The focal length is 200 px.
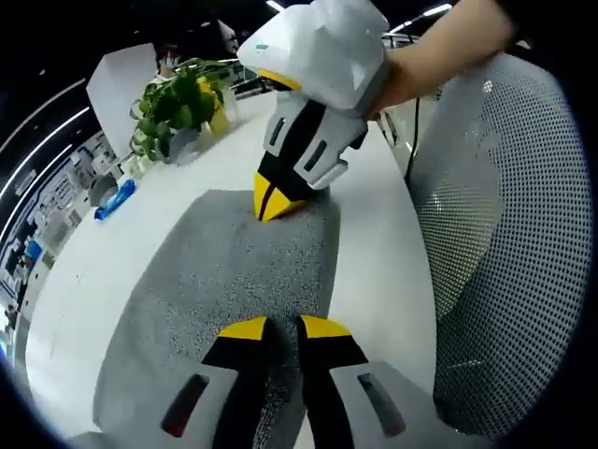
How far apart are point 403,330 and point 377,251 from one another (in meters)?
0.07

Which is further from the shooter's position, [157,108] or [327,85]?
[157,108]

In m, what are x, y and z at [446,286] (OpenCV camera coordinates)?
(0.116, 0.045, 0.111)

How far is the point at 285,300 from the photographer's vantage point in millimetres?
126

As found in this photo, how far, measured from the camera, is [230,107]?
22.19 inches

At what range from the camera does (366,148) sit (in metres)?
0.28

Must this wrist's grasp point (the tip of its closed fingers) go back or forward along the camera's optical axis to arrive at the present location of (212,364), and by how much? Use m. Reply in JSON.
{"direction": "back", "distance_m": 0.065}

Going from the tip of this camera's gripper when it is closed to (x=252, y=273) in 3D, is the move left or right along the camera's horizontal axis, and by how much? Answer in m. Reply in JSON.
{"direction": "left", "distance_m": 0.027}

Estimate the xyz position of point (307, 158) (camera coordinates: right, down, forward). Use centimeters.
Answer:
(1.1, -5.2, 14.4)

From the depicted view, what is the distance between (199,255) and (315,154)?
13.3cm

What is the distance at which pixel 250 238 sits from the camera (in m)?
0.17

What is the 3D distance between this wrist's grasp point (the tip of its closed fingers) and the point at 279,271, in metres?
0.03

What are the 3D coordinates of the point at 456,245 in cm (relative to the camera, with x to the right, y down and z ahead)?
(13.0, 1.4, 11.6)

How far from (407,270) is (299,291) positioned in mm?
87

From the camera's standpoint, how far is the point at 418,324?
0.10m

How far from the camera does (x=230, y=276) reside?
0.14 m

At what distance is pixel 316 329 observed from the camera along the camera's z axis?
91mm

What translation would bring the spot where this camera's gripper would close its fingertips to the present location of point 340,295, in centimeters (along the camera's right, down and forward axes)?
(3.7, -0.1, 1.2)

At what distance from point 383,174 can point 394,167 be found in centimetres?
2.6

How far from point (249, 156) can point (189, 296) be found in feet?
0.95

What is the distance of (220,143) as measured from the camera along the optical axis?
48.2cm

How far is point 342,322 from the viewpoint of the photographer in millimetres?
121

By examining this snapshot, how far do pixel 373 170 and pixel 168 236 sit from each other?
0.886 feet

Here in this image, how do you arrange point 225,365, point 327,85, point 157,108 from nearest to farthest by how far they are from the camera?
point 225,365
point 327,85
point 157,108

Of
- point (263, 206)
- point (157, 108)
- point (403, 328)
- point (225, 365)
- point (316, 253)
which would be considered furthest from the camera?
point (157, 108)

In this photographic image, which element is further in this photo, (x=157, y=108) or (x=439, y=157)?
(x=157, y=108)

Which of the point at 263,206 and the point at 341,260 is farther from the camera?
the point at 263,206
